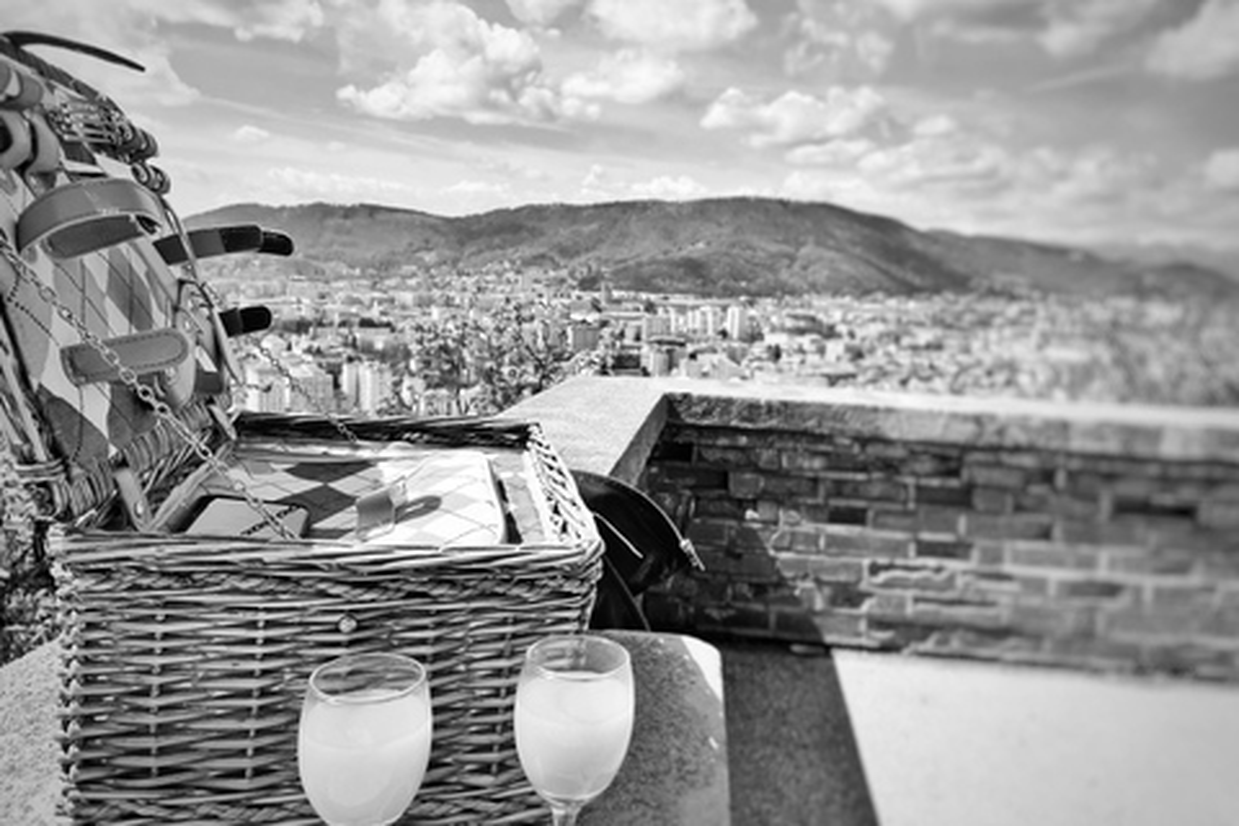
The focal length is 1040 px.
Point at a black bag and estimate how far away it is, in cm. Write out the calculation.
Location: (631, 548)
Edges: (618, 481), (641, 628)
Size in the image = sqrt((641 - 618)^2 + (628 - 481)^2) = 149 px
Real size ≈ 15.8 cm
Depth = focal length * real size / size in the image = 1040 * 15.8 / 149 = 110.3 cm
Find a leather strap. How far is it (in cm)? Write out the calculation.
Location: (89, 218)
Edges: (19, 231), (161, 205)
Size in the image = sqrt((161 - 19)^2 + (231 - 205)^2) = 144 px
Real size ≈ 9.8 cm
Depth = focal length * real size / size in the image = 1040 * 9.8 / 144 = 70.8 cm
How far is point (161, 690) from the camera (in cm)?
63.9
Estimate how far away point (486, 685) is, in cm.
67.3
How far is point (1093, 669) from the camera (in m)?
0.478
